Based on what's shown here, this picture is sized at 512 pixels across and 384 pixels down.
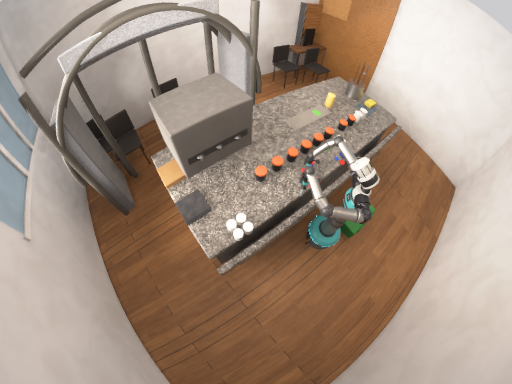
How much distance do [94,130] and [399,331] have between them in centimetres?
486.9

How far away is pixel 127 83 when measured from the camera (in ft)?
7.988

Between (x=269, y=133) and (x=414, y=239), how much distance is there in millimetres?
2646

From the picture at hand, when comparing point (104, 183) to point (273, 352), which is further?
point (104, 183)

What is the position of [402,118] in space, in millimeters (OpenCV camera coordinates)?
(3223, -1617, 3409)

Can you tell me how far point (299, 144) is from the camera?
2038 mm

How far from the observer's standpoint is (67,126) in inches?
44.33

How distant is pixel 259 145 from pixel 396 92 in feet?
11.755

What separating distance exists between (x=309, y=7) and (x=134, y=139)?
4.375 m

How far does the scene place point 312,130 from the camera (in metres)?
2.158

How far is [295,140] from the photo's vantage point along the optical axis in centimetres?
206.4

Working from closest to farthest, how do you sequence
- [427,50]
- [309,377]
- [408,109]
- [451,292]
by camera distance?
1. [451,292]
2. [309,377]
3. [427,50]
4. [408,109]

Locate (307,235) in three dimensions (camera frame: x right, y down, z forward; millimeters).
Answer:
(574, 485, 2160)

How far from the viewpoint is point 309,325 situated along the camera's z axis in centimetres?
183.9

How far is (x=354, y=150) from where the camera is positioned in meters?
2.050

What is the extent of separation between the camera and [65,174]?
1.997m

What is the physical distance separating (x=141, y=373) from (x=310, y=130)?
3194 millimetres

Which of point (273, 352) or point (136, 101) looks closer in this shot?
point (273, 352)

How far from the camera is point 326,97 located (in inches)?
99.71

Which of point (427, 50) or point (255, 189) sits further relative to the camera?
point (427, 50)

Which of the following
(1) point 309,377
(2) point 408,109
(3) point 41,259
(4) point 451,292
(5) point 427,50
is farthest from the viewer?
(2) point 408,109

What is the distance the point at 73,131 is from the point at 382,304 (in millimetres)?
3866

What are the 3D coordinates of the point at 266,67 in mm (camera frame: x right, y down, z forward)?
(242, -2866, 4028)
